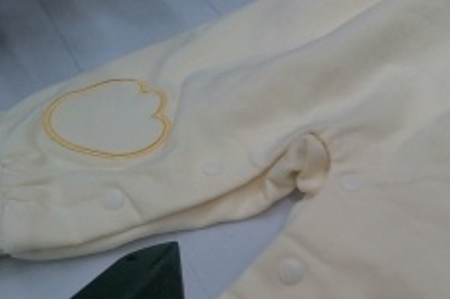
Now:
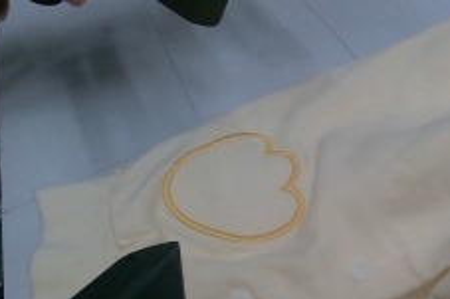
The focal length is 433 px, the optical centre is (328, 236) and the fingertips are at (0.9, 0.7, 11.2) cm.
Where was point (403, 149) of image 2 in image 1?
[246, 76]
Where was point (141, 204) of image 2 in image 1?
[23, 132]
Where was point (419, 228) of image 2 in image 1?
[260, 132]
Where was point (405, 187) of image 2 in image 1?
[247, 101]
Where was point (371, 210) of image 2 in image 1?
[222, 122]
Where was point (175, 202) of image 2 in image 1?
[55, 131]
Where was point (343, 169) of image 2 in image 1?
[199, 95]
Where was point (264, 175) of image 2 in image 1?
[137, 108]
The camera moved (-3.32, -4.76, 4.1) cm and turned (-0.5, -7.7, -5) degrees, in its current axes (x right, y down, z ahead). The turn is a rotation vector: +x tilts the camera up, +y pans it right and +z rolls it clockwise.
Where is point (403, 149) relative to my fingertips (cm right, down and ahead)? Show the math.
Same point in image 1: (246, 76)
Lens distortion: small
Corrected for the turn = (246, 76) rotated by (0.5, 7.7, 5) degrees = (319, 70)
Parallax in x = 319 - 403 = -84 px
Pixels from centre = 319 - 328 = -9 px
Depth = (focal length * move right - pixels from centre * move ahead) / parallax = (433 * (-3.32) - (-9) * 4.1) / (-84) = (-1437.56 - (-36.9)) / (-84) = -1400.66 / (-84) = 16.7 cm
Right of the camera = (x - centre x) * depth / focal length = (403 - 328) * 16.7 / 433 = 2.9 cm
Down from the camera = (y - centre y) * depth / focal length = (149 - 236) * 16.7 / 433 = -3.4 cm
From the fingertips = (right, down, depth) - fingertips = (2.9, -3.4, 16.7) - (0.9, 0.7, 11.2) = (2.0, -4.1, 5.5) cm
Between the fingers? no
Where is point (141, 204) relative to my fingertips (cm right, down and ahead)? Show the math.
Same point in image 1: (23, 132)
Lens distortion: small
Corrected for the turn = (23, 132) rotated by (0.5, 7.7, 5) degrees = (112, 114)
Parallax in y = 114 - 204 = -90 px
Pixels from centre = 114 - 236 = -122 px
Depth = (focal length * move down - pixels from centre * move ahead) / parallax = (433 * (-4.76) - (-122) * 4.1) / (-90) = (-2061.08 - (-500.2)) / (-90) = -1560.88 / (-90) = 17.3 cm
Right of the camera = (x - centre x) * depth / focal length = (141 - 328) * 17.3 / 433 = -7.5 cm
Down from the camera = (y - centre y) * depth / focal length = (204 - 236) * 17.3 / 433 = -1.3 cm
From the fingertips = (right, down, depth) - fingertips = (-7.5, -1.3, 17.3) - (0.9, 0.7, 11.2) = (-8.4, -2.0, 6.1) cm
Between the fingers? no
